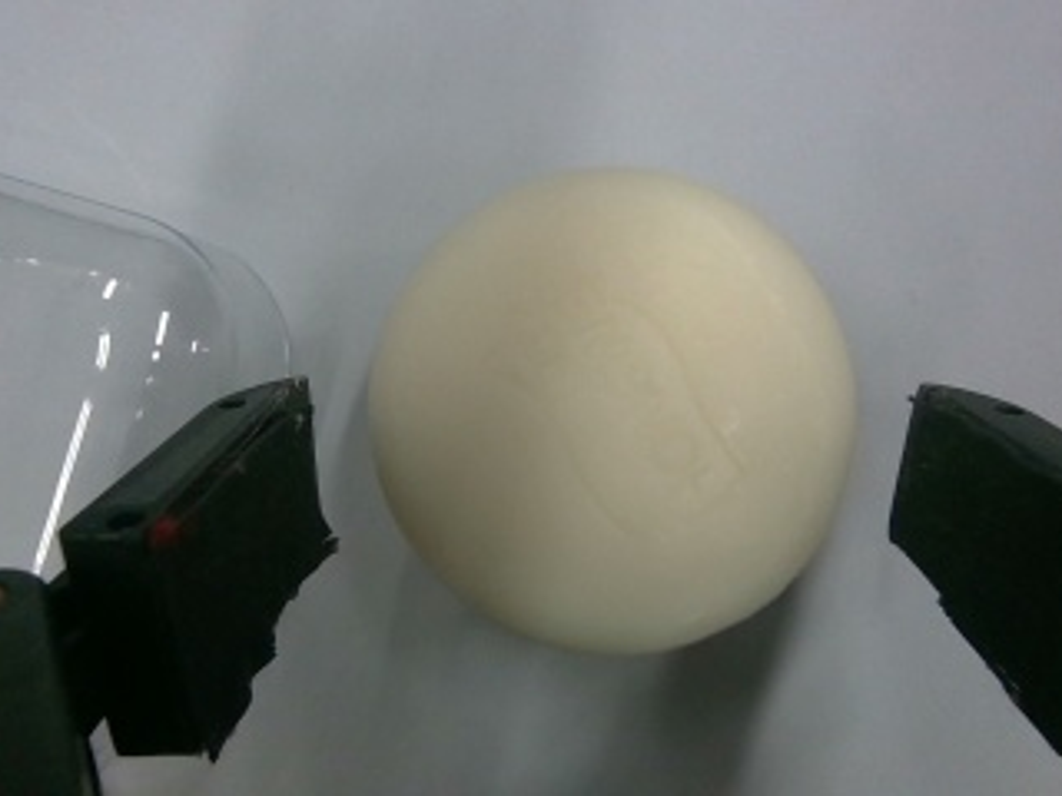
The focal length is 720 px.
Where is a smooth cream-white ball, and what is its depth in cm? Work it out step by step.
Pixel: (612, 379)
Opposite edges: (444, 242), (784, 582)
Size in pixels = √((784 − 444)² + (582 − 242)²) = 481 px
Actual size ≈ 6.2 cm
Depth = focal length × actual size ÷ size in pixels = 720 × 6.2 ÷ 481 = 9.3 cm
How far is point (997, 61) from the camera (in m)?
0.124
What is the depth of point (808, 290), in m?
0.093
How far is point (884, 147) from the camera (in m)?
0.125
